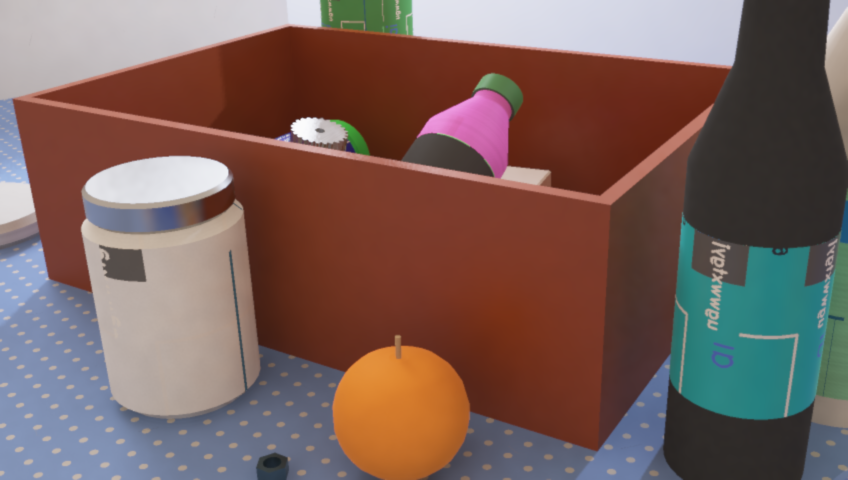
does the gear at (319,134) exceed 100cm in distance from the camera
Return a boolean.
False

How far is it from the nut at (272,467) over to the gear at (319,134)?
28.5cm

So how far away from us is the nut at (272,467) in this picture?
42.8cm

